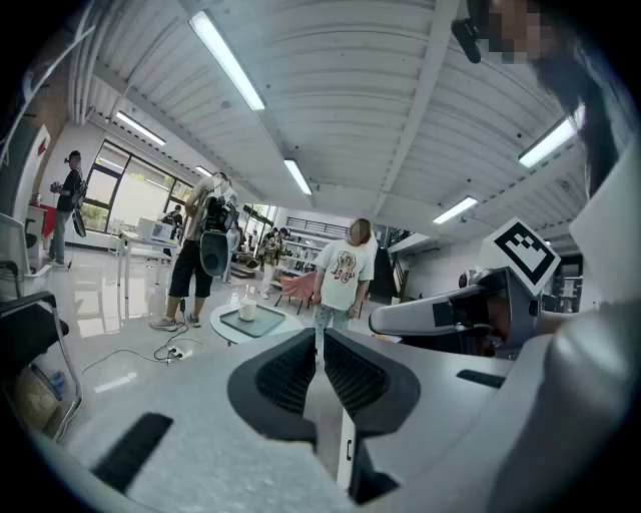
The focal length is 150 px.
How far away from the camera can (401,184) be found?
102.43 inches

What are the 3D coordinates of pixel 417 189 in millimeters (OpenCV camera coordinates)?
(1910, -1308, 2575)

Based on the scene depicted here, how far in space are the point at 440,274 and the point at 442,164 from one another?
434.1 cm

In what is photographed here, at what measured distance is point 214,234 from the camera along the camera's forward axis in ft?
4.315

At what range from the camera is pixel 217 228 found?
134.6 cm

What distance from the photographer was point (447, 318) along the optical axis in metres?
0.096

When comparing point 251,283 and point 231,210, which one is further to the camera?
point 251,283

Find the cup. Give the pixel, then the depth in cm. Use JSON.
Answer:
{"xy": [247, 310], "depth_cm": 67.1}

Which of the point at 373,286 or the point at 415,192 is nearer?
the point at 415,192

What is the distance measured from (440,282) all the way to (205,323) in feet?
21.113

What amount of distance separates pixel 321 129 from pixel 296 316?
302.8 centimetres

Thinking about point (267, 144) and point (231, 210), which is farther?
point (267, 144)

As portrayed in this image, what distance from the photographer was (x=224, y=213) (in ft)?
4.324

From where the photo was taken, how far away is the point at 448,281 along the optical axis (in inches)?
164.33

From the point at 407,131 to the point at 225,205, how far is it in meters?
2.214

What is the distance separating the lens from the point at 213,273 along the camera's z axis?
1.286 metres

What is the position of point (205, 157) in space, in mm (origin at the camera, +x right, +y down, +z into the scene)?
(-2495, -2121, 2462)

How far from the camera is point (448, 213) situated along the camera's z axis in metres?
2.184
